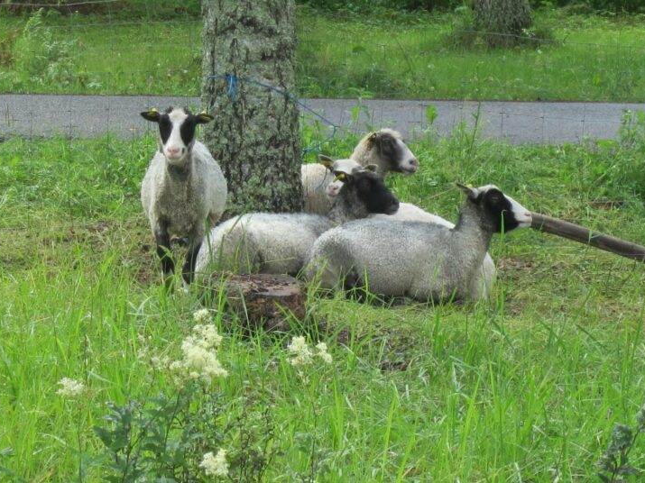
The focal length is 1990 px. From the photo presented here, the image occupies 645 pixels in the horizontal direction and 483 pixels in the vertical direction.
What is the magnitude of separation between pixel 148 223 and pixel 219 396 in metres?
9.95

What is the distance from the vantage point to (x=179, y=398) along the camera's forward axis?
19.9 ft

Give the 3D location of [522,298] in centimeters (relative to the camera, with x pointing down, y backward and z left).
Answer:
(41, -1418, -143)

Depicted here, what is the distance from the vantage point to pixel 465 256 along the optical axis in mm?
14368

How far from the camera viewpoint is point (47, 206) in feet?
55.8

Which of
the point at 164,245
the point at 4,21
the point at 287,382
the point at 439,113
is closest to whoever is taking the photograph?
the point at 287,382

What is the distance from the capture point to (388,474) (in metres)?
7.38

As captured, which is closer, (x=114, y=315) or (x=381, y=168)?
(x=114, y=315)

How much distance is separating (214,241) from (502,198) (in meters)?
2.22

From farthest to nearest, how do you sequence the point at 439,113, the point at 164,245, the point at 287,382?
1. the point at 439,113
2. the point at 164,245
3. the point at 287,382

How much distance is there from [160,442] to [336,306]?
6.30 m

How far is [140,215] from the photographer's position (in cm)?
1697

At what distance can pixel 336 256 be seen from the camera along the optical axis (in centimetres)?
1427

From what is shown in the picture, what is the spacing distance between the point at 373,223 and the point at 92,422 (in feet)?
23.1

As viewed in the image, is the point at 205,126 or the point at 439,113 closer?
the point at 205,126

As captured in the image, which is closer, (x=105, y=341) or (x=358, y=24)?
(x=105, y=341)

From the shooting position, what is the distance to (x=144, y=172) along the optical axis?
61.5 ft

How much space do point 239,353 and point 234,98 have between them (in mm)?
5859

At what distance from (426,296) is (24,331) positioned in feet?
18.3

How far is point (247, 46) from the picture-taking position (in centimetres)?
1512

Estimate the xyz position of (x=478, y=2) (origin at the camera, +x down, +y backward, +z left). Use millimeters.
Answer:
(-5001, -41588, -3259)

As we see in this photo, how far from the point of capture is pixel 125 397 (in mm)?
8020

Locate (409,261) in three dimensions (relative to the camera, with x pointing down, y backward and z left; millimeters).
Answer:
(146, -14331, -623)
